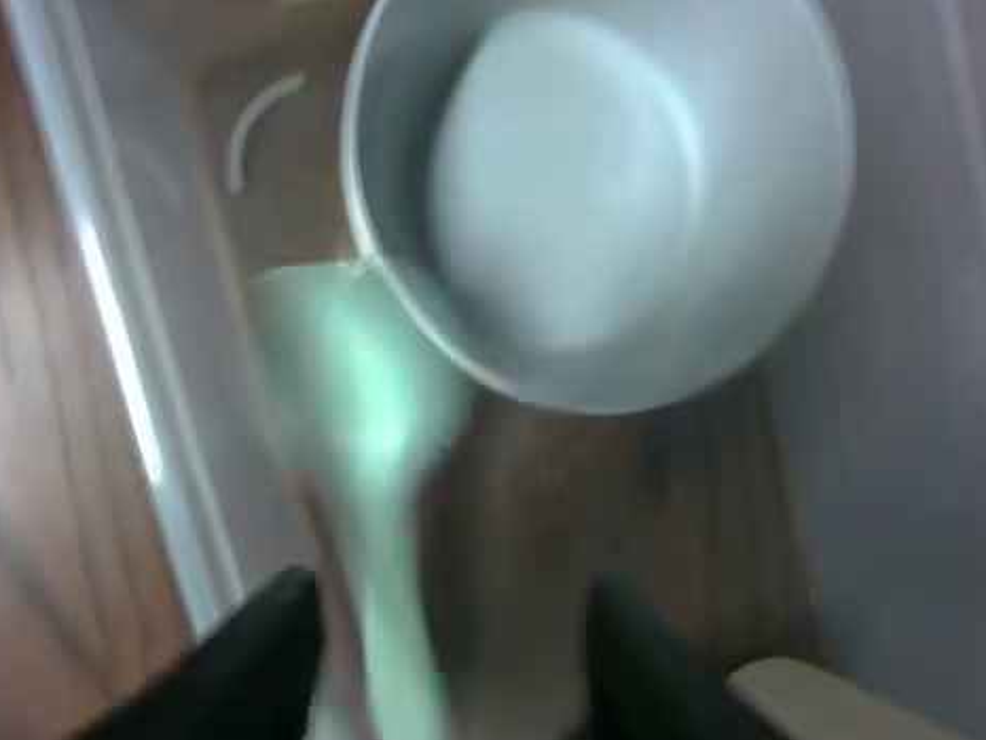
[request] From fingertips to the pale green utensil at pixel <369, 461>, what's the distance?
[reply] 12.1 centimeters
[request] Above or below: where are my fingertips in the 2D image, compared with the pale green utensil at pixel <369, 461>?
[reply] below
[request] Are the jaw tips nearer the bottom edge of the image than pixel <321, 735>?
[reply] no
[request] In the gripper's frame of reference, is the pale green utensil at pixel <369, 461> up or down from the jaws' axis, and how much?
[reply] down: 4.3 centimeters
